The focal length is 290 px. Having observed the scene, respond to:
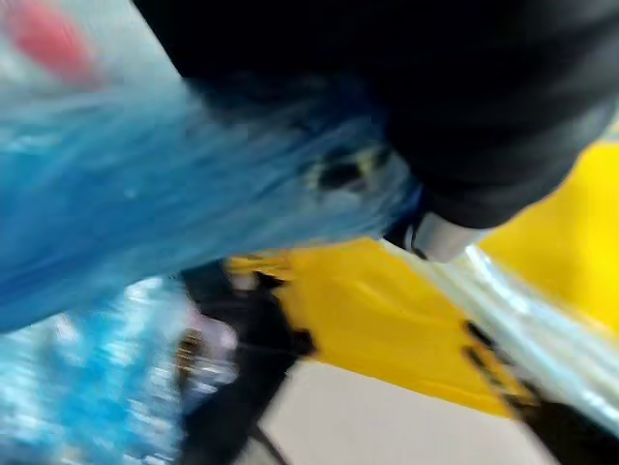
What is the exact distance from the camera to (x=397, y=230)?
10.8cm

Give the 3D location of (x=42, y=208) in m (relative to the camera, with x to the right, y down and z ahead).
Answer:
(-0.083, -0.010, 0.087)

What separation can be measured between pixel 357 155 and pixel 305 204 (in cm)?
2.5

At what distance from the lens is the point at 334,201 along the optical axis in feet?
0.34

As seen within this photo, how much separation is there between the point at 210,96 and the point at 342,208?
0.05m

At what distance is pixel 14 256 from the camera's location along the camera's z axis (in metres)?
0.08

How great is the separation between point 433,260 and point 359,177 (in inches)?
1.60

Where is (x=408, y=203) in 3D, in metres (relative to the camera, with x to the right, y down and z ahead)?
(0.031, -0.013, 0.101)

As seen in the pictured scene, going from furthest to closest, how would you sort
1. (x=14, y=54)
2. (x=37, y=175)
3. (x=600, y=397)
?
(x=600, y=397), (x=14, y=54), (x=37, y=175)

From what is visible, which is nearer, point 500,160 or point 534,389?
point 500,160

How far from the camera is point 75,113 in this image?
0.218ft

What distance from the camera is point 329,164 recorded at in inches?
3.83

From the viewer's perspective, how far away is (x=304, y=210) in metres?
0.11

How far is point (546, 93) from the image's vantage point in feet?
0.16

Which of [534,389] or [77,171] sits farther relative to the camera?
[534,389]

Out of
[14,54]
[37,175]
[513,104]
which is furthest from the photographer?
[14,54]

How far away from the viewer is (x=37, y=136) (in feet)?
0.22

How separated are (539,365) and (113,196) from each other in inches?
9.50

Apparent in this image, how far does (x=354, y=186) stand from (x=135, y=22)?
0.509 feet

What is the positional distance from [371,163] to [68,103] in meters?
0.08

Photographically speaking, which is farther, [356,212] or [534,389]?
[534,389]

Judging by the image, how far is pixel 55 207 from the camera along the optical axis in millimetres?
89

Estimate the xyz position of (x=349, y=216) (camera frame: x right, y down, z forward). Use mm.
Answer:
(11, -9, 109)
